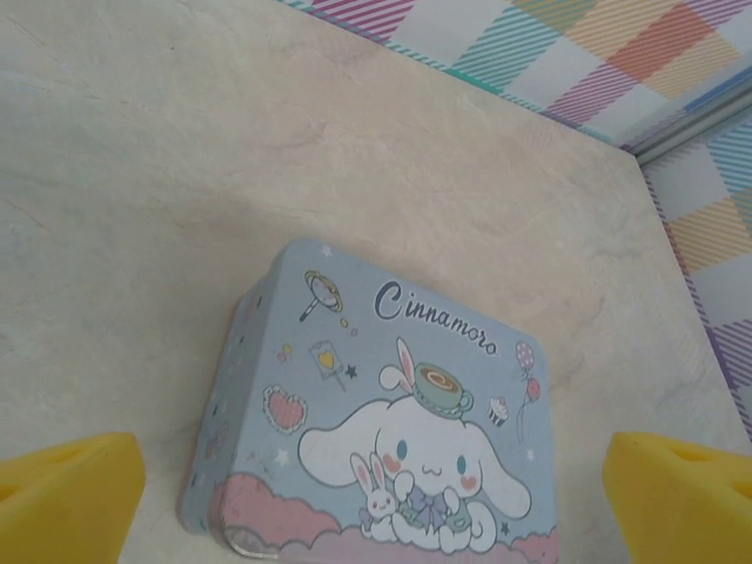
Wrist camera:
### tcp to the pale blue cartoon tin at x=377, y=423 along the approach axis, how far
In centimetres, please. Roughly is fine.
about 8 centimetres

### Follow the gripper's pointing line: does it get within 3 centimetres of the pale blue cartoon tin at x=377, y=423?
no

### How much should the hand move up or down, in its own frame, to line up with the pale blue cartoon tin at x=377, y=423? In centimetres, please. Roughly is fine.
down 7 centimetres

